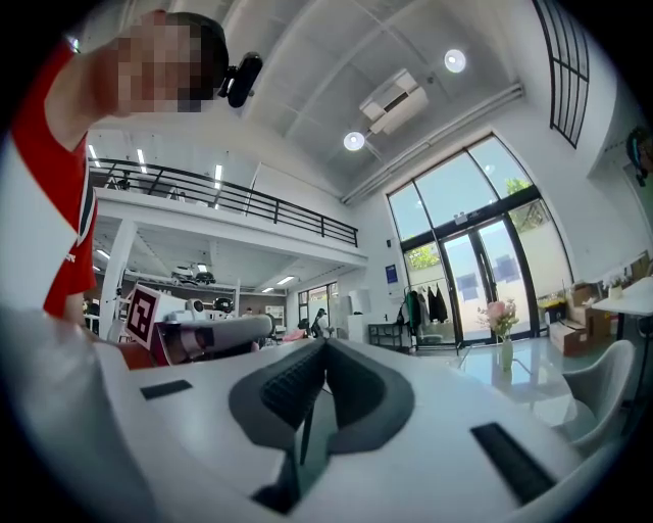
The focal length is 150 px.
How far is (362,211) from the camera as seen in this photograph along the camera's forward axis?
4774 millimetres

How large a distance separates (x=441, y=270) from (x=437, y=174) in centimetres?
253.5

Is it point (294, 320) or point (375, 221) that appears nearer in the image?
point (375, 221)

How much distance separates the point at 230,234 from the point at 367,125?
15.013ft

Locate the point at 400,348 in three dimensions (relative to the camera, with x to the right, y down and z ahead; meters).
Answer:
(1.642, 1.997, 3.053)

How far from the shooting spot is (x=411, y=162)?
3479 mm

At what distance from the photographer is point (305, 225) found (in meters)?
3.960

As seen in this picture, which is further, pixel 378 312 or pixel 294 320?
pixel 294 320

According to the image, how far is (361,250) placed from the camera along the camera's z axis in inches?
169.87

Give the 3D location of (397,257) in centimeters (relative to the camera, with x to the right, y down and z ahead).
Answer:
(171.2, -8.6, 363.4)

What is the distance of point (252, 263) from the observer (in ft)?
13.408

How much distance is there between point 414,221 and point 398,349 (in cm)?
318.7

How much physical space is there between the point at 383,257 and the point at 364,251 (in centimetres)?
61.9

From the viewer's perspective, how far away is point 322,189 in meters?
4.688

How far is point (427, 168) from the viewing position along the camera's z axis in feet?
11.018

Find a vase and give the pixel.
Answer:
(504, 341)

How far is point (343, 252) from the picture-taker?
3950 mm

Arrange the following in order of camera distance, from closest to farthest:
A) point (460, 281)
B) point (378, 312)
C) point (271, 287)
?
point (460, 281), point (378, 312), point (271, 287)
